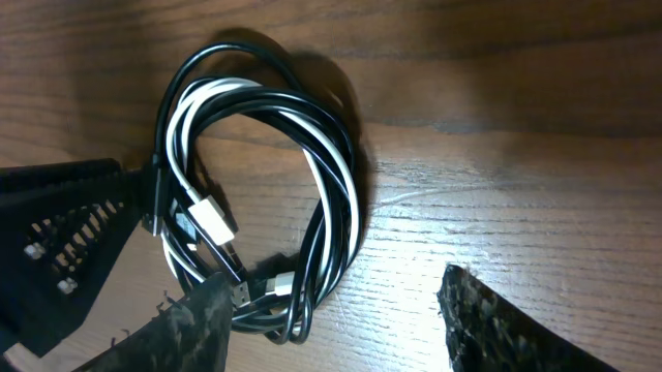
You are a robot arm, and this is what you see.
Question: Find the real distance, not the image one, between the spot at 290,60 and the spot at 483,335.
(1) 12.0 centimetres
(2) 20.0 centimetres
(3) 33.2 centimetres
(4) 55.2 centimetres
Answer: (1) 12.0 centimetres

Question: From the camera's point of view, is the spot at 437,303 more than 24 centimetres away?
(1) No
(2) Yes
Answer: (1) No

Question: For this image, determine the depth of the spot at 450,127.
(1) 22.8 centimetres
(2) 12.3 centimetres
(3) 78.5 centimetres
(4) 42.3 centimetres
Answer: (2) 12.3 centimetres

